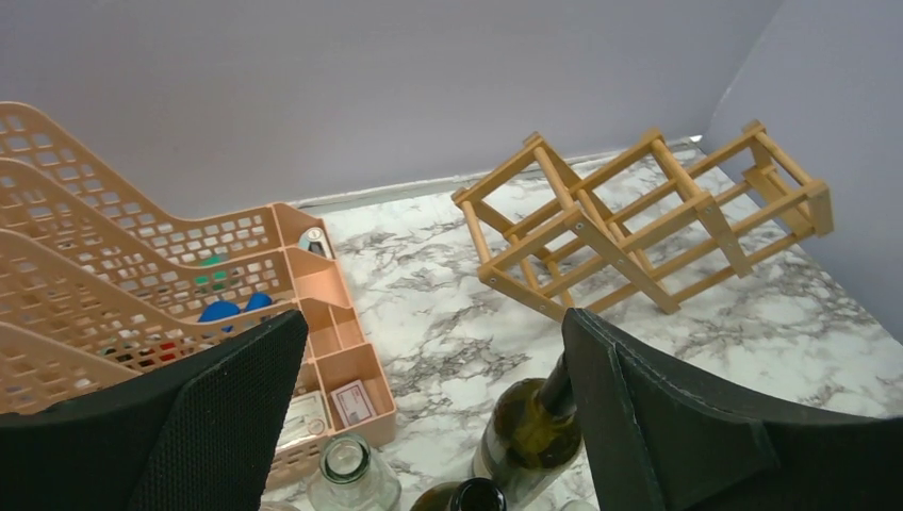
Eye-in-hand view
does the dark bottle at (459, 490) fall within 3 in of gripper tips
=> No.
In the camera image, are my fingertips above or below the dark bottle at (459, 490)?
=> Above.
